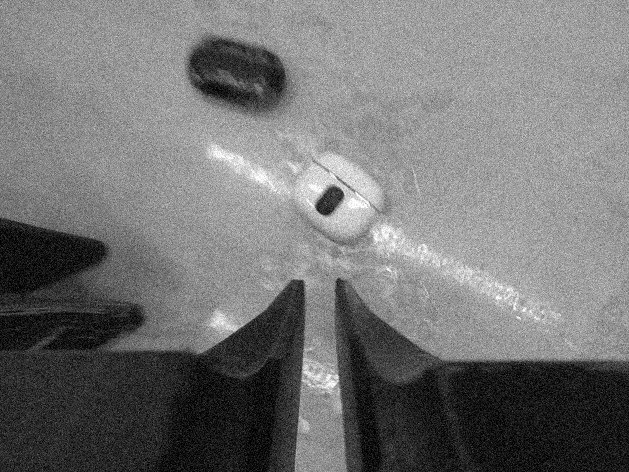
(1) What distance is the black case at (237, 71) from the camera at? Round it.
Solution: 24 centimeters
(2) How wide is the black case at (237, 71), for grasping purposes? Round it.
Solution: 4 centimeters
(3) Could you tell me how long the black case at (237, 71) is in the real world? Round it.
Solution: 6 centimeters
